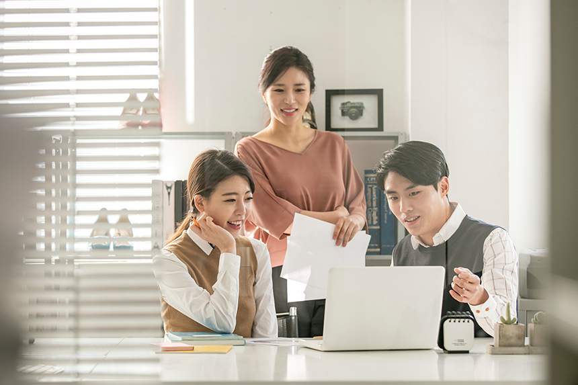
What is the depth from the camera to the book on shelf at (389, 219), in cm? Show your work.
Opposite edges: (383, 190), (383, 254)
True span across the view ≈ 21.0 cm
Apparent span = 254 - 190 = 64 px
Focal length ≈ 1410 px
Distance = focal length · true span / apparent span = 1410 · 21.0 / 64 = 462.7 cm
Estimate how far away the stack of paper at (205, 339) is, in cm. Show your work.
Opposite edges: (165, 338), (244, 339)
True span across the view ≈ 25.1 cm
Apparent span = √((244 - 165)² + (339 - 338)²) = 79 px
Distance = focal length · true span / apparent span = 1410 · 25.1 / 79 = 448.0 cm
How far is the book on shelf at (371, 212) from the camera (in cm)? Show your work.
Opposite edges: (371, 169), (374, 254)
True span across the view ≈ 28.0 cm
Apparent span = √((374 - 371)² + (254 - 169)²) = 85 px
Distance = focal length · true span / apparent span = 1410 · 28.0 / 85 = 464.5 cm
